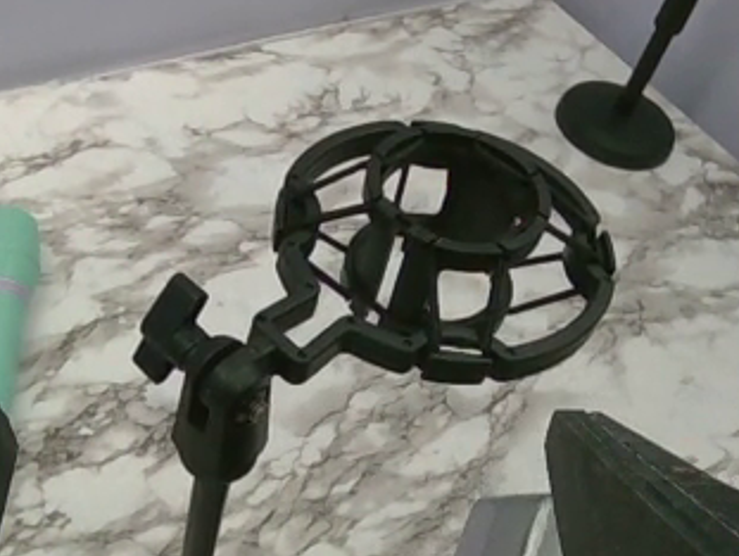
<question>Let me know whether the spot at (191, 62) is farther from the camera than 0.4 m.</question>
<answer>Yes</answer>
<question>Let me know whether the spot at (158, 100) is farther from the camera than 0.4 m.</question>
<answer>Yes</answer>
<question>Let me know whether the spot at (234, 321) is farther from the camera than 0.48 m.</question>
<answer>Yes</answer>
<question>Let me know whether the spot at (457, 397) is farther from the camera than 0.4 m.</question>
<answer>Yes</answer>
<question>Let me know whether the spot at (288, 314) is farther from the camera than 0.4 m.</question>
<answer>No</answer>
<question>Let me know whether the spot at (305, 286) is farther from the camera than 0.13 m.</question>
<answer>Yes</answer>
